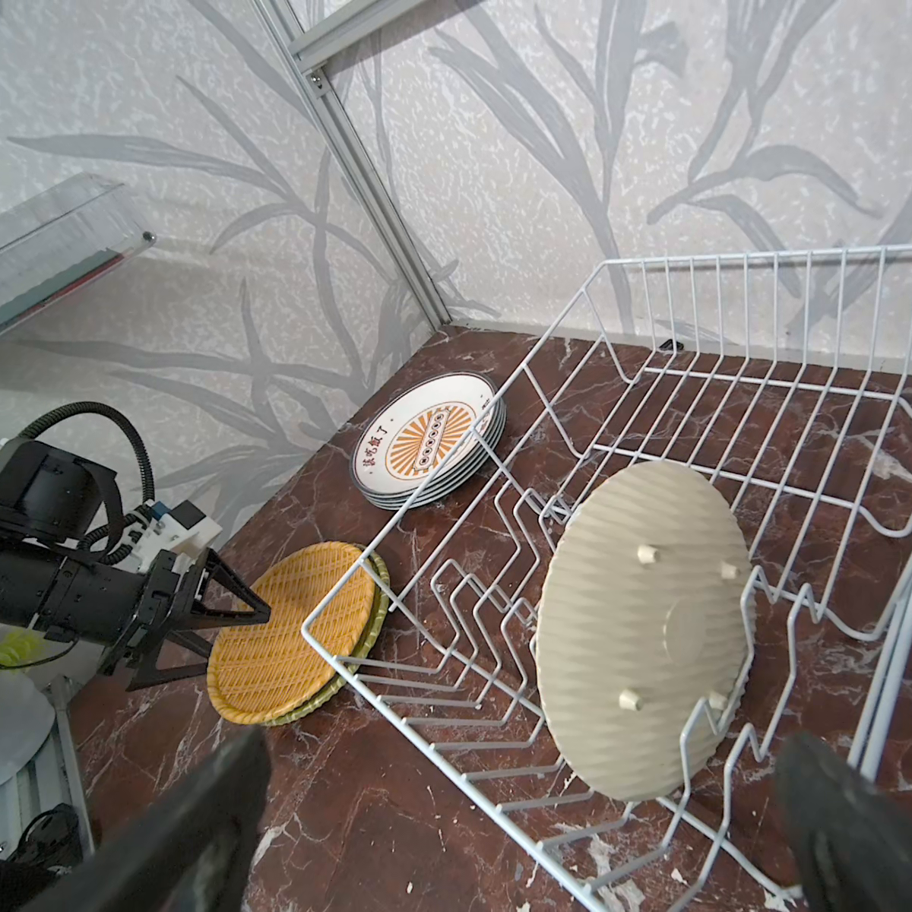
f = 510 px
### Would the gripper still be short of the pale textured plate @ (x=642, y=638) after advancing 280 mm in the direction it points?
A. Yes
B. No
B

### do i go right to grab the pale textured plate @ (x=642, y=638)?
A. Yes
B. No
A

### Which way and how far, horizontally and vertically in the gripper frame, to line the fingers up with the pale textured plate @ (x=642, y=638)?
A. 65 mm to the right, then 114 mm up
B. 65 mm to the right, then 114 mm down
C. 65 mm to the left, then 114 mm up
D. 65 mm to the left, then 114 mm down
B

